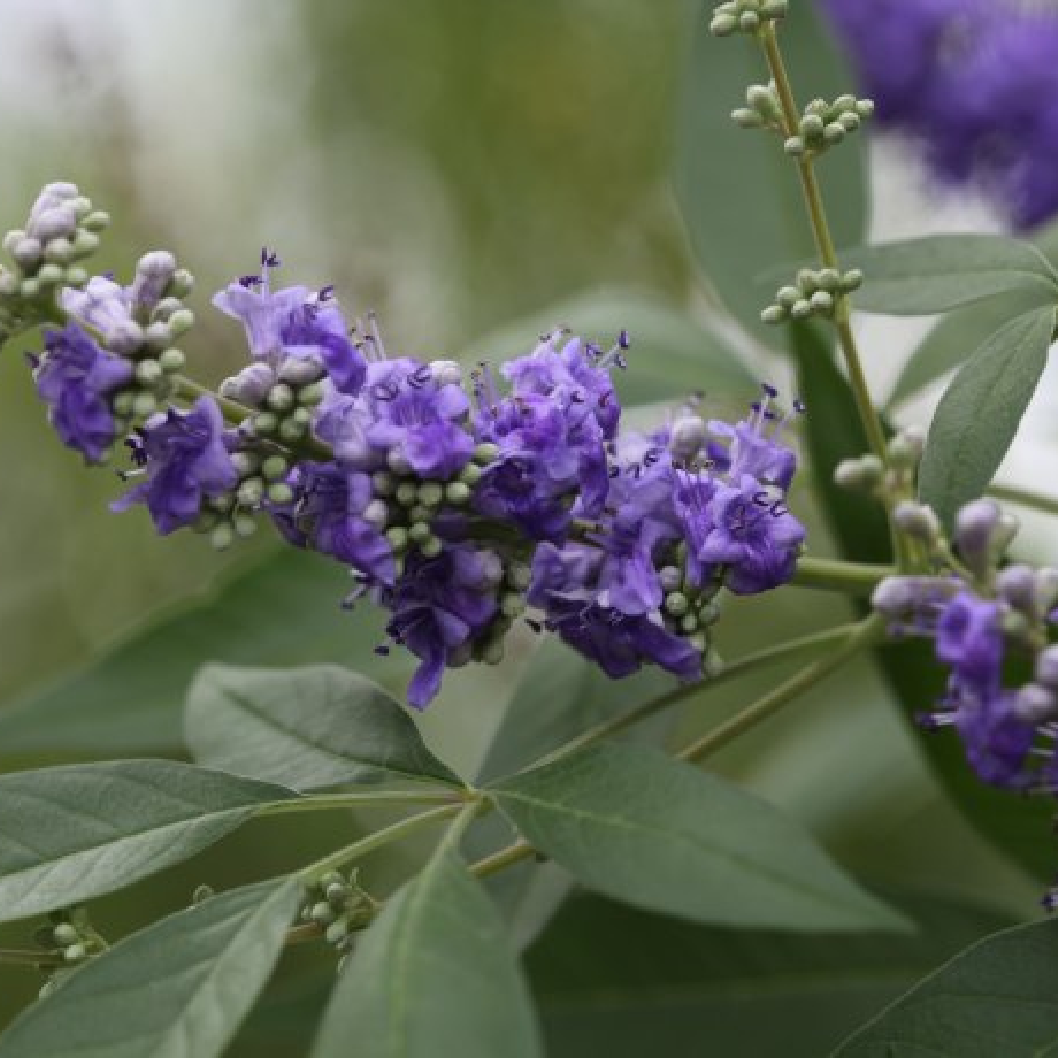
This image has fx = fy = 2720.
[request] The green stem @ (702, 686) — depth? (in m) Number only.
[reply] 0.186
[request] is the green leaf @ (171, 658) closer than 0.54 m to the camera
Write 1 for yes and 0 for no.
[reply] 1
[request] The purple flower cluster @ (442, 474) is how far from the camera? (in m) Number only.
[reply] 0.169
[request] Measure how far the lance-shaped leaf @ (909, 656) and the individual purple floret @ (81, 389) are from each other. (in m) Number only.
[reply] 0.077
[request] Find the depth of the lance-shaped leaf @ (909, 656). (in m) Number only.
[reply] 0.212
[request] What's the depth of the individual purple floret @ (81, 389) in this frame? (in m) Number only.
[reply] 0.166
